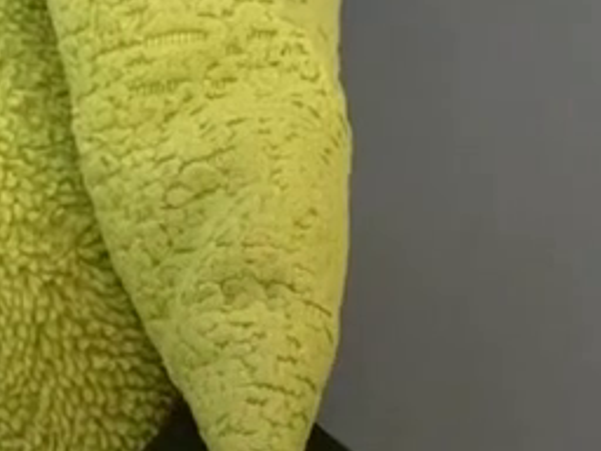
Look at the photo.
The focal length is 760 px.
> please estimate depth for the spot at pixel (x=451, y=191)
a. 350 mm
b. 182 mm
b
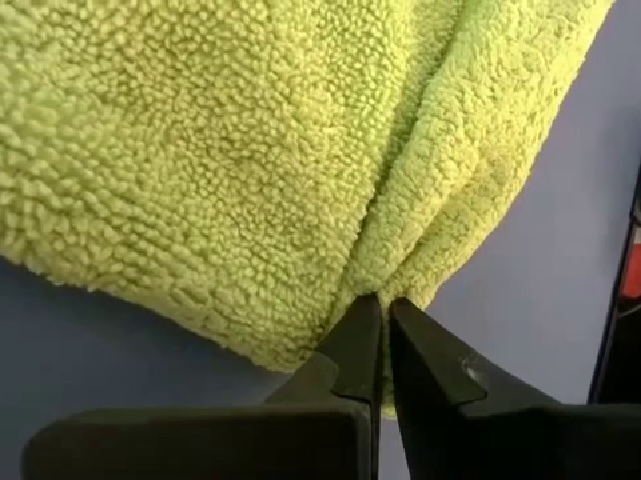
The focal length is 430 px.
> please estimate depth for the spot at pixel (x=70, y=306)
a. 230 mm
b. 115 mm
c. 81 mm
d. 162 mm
c
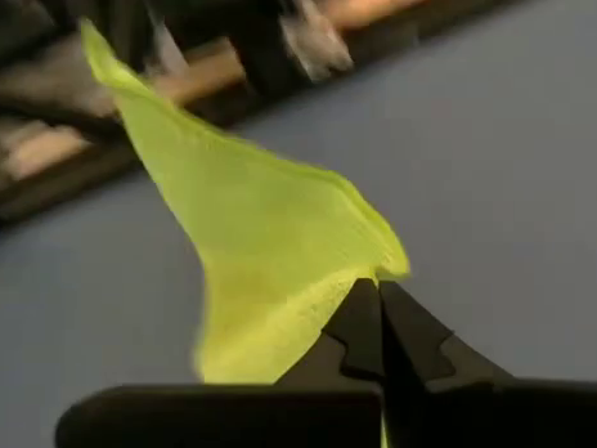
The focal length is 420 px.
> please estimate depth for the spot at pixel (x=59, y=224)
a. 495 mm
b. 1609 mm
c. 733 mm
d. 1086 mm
a
